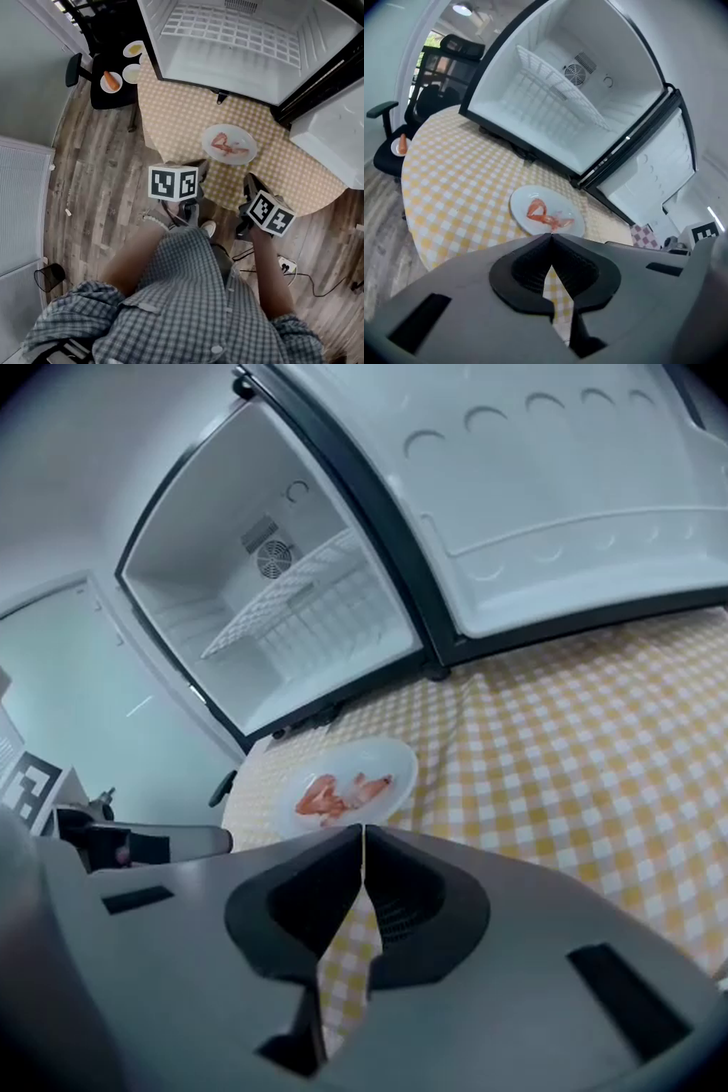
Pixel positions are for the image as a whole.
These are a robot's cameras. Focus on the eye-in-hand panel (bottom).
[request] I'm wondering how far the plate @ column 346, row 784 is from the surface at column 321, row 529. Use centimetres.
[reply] around 46.9 centimetres
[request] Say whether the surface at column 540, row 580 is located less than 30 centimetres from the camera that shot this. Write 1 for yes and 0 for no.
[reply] 1
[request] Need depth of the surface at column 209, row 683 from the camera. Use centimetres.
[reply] around 35.8 centimetres
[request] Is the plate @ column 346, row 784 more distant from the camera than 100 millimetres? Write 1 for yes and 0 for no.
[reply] 1
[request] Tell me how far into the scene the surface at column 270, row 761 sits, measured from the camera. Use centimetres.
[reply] around 39.6 centimetres
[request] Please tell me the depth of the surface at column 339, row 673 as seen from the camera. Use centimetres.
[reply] around 34.7 centimetres
